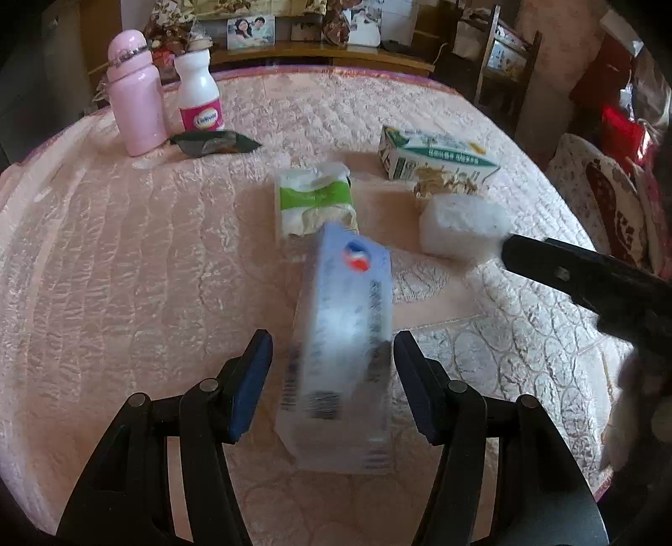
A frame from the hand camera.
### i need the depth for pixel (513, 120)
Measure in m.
~1.016 m

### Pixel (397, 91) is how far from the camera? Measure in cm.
~39.6 cm

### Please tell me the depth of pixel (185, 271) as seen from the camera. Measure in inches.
~6.1 in

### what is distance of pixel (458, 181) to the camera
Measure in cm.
~16.8 cm

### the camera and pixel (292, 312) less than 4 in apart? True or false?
false

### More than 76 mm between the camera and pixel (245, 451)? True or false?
true

